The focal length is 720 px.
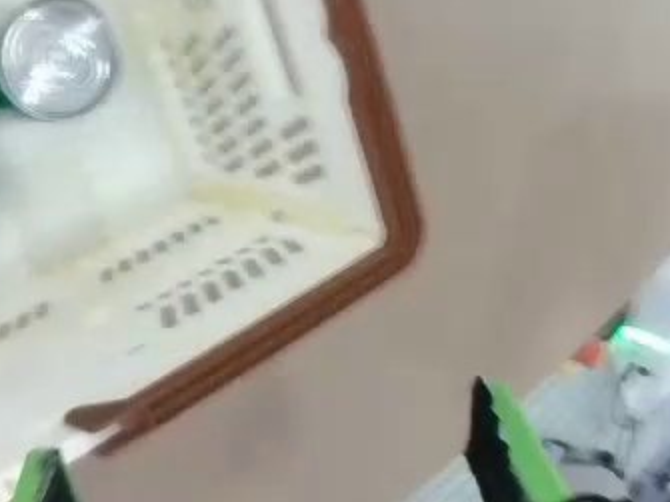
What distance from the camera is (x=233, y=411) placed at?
499 mm

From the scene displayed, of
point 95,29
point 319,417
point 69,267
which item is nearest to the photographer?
point 95,29

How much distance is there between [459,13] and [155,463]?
0.418 metres

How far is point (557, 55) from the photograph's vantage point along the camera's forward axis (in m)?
0.648

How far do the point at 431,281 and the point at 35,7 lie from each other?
0.408m

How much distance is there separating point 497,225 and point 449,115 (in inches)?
4.56

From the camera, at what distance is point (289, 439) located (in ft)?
1.752

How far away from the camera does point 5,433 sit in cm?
24.8

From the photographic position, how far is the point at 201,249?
14.60 inches

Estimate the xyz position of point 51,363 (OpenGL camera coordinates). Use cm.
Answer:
(-12.2, -4.9, -29.3)

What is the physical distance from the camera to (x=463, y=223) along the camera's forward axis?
60.4 centimetres

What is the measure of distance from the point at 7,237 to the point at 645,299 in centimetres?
92.4

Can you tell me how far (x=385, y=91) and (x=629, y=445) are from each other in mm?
970

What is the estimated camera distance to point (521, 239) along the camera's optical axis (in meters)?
0.656

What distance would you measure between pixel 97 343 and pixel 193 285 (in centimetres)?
5.4

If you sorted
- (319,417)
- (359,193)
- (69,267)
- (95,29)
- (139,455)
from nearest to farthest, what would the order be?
1. (95,29)
2. (359,193)
3. (69,267)
4. (139,455)
5. (319,417)

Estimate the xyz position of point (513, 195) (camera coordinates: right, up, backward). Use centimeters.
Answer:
(16.2, 5.0, -63.9)

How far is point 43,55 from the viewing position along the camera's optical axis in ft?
0.860

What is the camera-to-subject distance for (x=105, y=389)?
263mm

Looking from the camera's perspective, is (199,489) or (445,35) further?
(445,35)

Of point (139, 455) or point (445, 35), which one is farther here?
point (445, 35)

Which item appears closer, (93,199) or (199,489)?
(93,199)

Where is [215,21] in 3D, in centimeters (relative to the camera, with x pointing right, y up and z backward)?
(-5.6, 11.2, -33.4)
